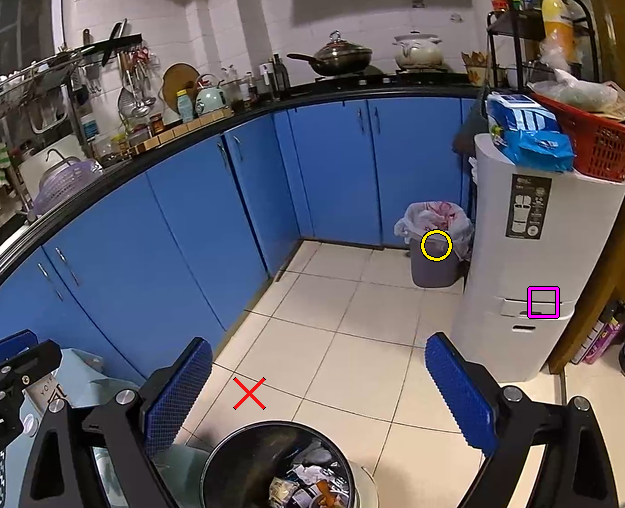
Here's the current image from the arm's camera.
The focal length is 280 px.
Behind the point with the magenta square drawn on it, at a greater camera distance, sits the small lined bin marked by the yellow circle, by 48.1 cm.
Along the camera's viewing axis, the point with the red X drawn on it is 88.3 cm out.
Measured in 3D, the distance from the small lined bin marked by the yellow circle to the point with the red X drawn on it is 86.7 cm.
